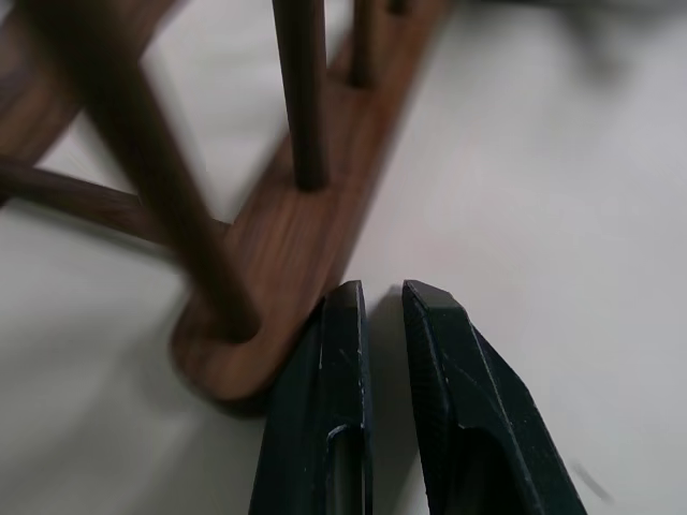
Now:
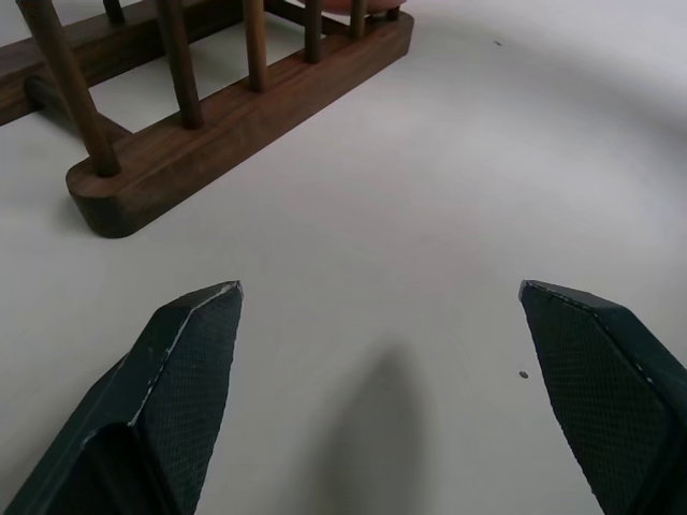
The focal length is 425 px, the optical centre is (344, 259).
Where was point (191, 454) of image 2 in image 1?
on the gripper
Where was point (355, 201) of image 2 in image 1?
hidden
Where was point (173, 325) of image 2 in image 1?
on the gripper
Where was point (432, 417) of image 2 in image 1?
out of view
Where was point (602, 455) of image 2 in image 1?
on the gripper
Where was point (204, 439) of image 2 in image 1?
on the gripper
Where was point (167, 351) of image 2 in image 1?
on the gripper
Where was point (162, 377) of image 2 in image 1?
on the gripper
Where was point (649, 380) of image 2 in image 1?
on the gripper
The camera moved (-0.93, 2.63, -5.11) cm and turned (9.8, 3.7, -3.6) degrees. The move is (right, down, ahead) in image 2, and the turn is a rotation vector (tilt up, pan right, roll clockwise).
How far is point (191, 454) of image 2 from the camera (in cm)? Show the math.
Match in image 1: it moves with the camera, so can't triangulate
Depth ~ 7.0 cm
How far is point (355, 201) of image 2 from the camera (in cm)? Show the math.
Match in image 1: hidden, so can't triangulate
Depth ~ 17.8 cm
